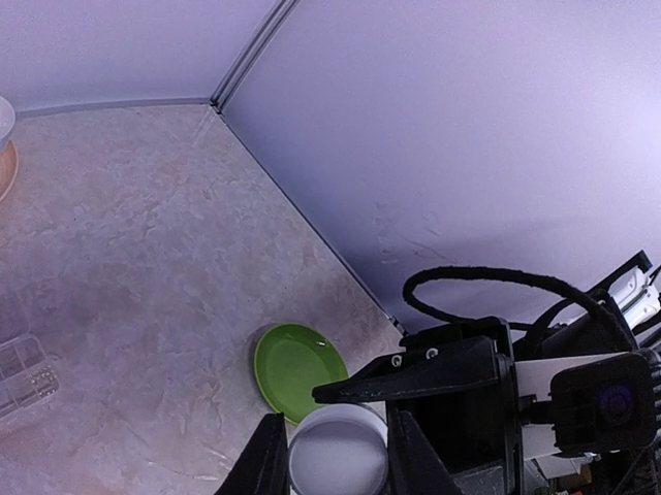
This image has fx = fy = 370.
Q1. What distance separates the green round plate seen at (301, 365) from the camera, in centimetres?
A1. Looks like 47.8 cm.

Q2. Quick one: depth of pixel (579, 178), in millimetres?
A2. Roughly 525 mm from the viewpoint.

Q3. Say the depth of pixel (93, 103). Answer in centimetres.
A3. Pixel (93, 103) sits about 52.2 cm away.

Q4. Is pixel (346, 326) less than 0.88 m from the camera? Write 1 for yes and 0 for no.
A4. 1

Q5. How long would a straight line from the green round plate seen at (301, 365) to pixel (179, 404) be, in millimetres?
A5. About 181 mm.

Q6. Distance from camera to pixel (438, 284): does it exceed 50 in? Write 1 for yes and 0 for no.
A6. 0

